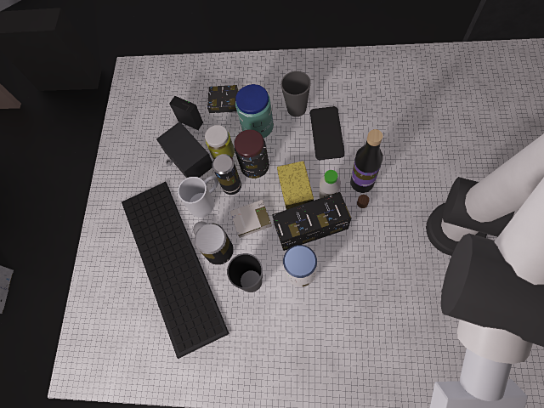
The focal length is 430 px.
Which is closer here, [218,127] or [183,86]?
[218,127]

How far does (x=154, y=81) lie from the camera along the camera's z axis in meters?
1.287

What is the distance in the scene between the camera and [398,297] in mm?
1001

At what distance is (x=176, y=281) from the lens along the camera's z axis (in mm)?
1036

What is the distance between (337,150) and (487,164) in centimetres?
37.1

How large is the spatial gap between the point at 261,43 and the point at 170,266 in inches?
71.51

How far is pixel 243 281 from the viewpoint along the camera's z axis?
103.7 centimetres

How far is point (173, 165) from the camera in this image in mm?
1174

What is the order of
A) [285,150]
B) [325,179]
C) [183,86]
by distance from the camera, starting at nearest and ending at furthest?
[325,179] → [285,150] → [183,86]

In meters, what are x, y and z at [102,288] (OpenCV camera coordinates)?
(-0.426, 0.212, 1.061)

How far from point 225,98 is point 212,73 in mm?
124

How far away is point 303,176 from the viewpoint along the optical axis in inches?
42.84

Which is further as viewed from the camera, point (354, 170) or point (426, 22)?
point (426, 22)

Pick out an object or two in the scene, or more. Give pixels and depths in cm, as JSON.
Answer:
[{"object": "can", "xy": [300, 265], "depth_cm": 93.3}, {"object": "cup", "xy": [296, 87], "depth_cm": 116.6}, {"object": "box", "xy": [185, 151], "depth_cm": 110.0}, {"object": "bottle", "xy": [329, 184], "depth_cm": 100.0}]

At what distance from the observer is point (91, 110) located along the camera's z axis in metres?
2.421

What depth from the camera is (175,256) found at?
3.477 feet

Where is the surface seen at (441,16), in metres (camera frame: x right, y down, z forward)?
(0.947, -1.049, 2.461)

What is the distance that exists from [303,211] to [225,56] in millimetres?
587
